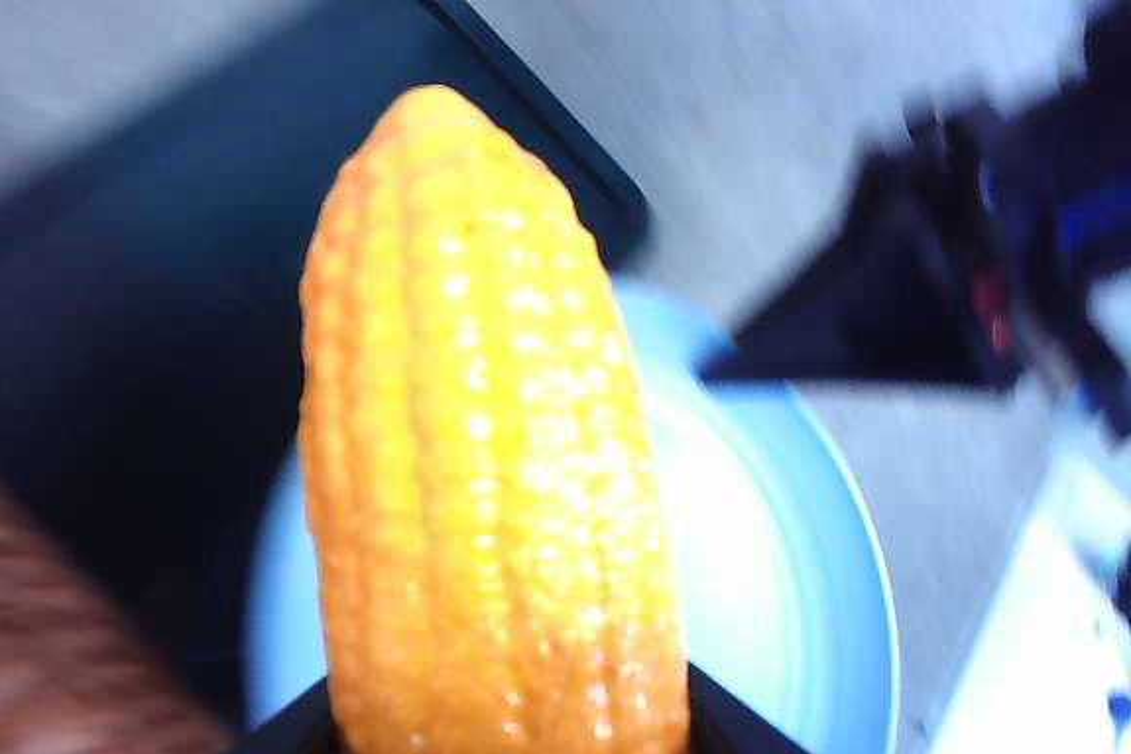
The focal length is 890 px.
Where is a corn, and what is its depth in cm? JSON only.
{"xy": [498, 585], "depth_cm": 8.7}
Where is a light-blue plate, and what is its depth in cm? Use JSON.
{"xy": [779, 556], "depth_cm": 28.3}
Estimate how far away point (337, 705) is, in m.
0.104
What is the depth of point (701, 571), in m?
0.278
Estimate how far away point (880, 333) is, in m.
0.254
